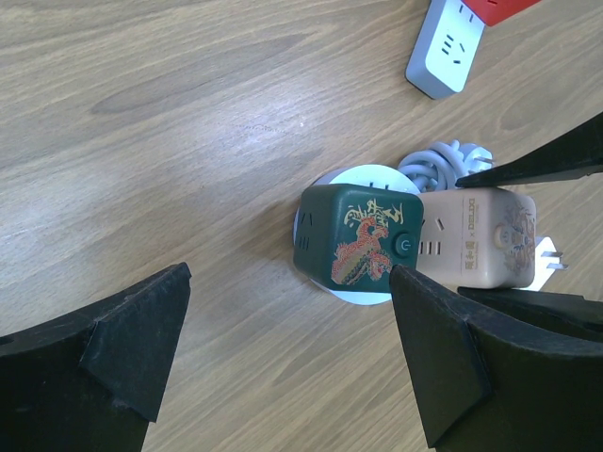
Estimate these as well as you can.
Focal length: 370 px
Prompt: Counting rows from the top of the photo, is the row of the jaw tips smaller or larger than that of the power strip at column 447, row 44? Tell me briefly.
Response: The row number is larger for the jaw tips.

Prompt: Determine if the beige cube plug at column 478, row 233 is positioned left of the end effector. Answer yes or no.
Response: No.

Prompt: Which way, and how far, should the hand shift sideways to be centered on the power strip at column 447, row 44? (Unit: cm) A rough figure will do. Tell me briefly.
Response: Best guess: 12cm to the right.

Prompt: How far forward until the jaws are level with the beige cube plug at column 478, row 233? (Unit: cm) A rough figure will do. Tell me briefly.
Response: 4cm more.

